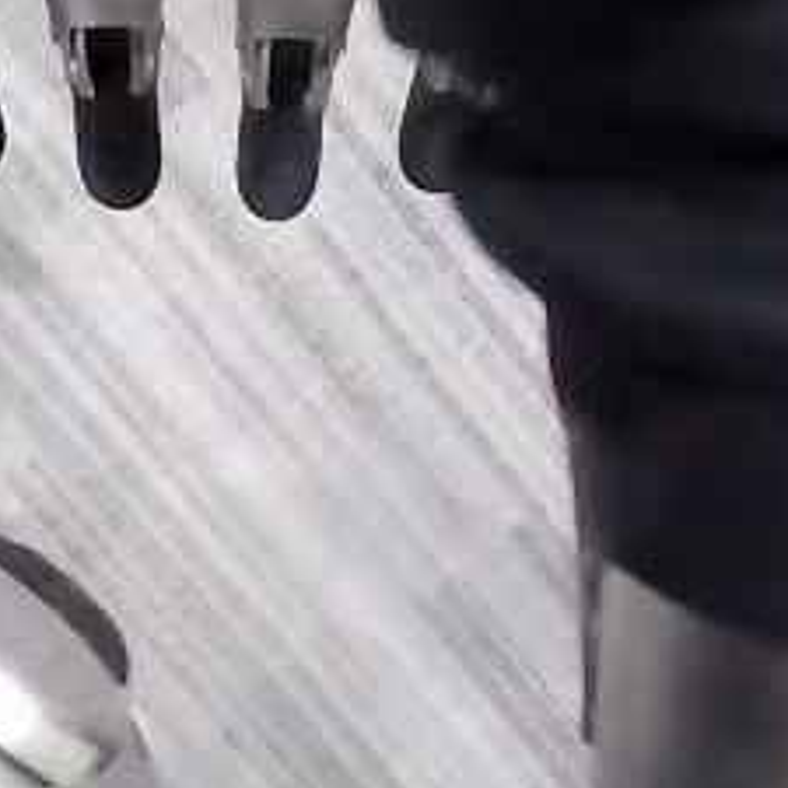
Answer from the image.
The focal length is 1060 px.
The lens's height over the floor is 58.3 centimeters.
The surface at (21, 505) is 0.0 centimeters above the floor.
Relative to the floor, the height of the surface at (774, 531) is 52.0 centimeters.
